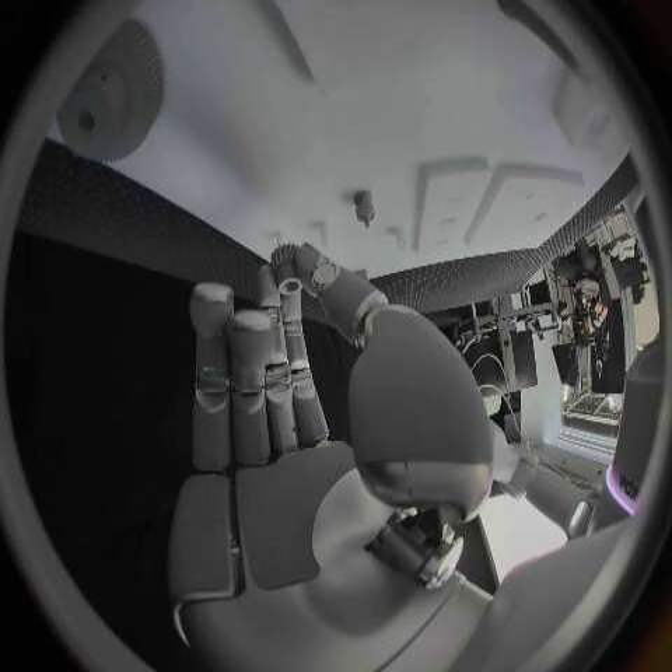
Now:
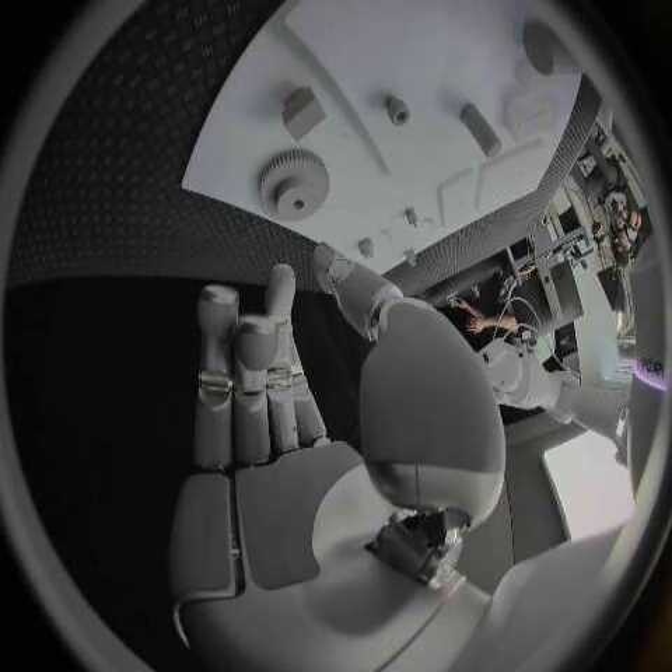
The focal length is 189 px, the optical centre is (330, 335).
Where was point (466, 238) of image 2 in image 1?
[440, 278]
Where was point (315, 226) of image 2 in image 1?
[181, 183]
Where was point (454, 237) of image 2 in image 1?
[425, 271]
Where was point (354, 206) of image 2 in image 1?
[248, 153]
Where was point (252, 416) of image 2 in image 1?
moved
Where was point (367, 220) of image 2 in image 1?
[280, 193]
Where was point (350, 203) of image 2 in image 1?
[237, 144]
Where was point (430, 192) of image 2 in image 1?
[405, 174]
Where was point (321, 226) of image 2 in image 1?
[191, 184]
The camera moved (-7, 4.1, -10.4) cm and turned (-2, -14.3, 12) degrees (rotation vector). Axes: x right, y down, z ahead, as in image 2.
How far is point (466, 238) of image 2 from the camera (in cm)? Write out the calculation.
Same point in image 1: (440, 278)
Lens distortion: too large to triangulate
Depth ≈ 36.1 cm
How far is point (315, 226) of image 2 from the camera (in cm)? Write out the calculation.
Same point in image 1: (181, 183)
Lens distortion: too large to triangulate
Depth ≈ 20.9 cm
